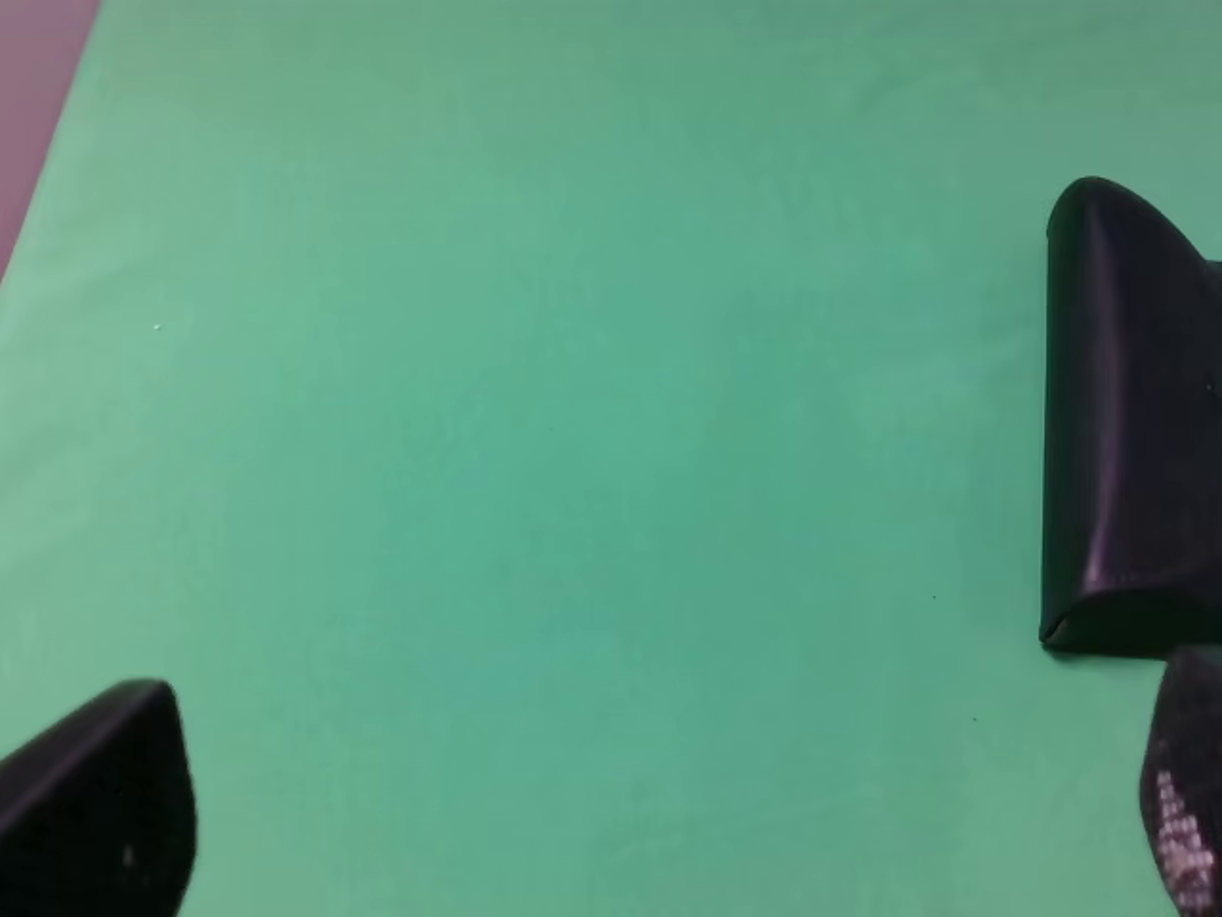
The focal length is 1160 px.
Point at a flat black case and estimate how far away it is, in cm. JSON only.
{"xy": [1129, 440], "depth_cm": 34.9}
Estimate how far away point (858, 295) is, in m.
0.432
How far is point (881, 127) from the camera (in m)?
0.480
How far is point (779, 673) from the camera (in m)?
0.352
